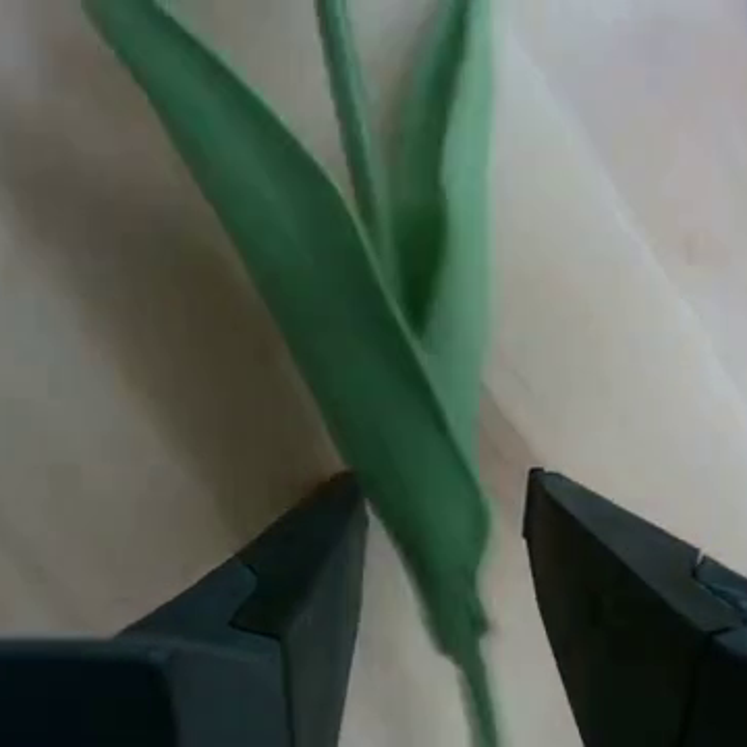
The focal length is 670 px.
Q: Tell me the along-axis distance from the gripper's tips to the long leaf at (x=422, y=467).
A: 5 millimeters
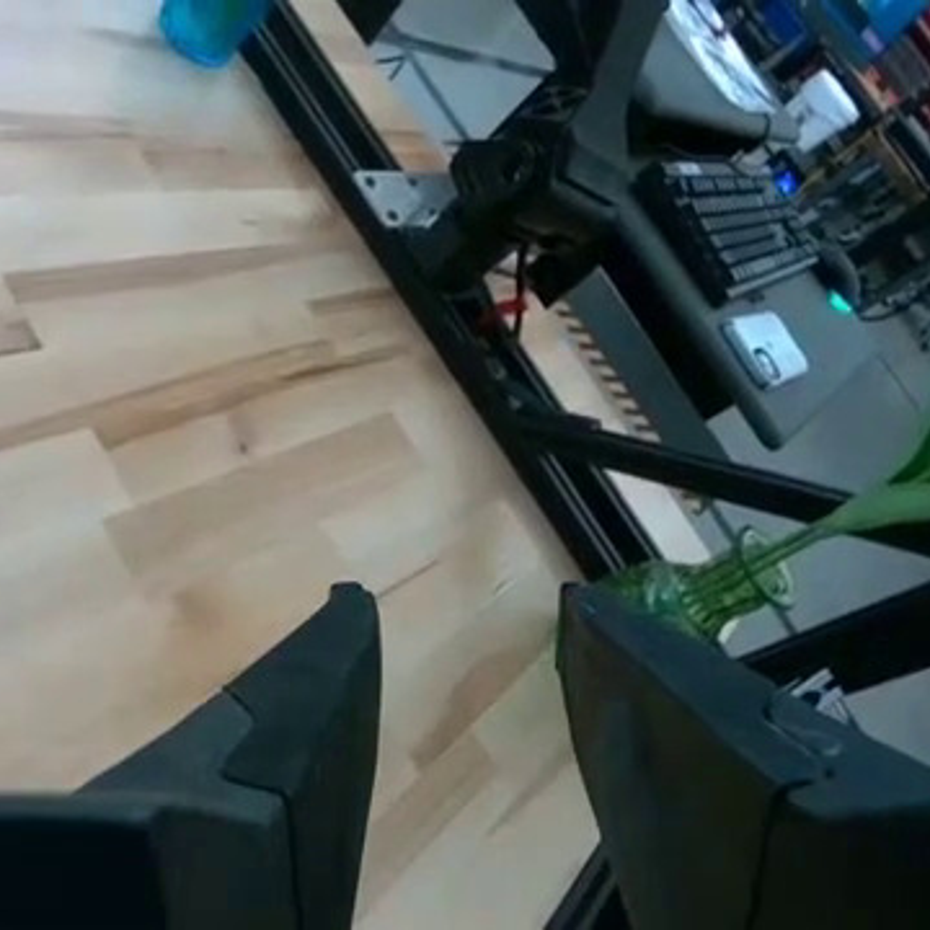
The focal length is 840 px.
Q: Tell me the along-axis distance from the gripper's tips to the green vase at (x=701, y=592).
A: 332 millimeters
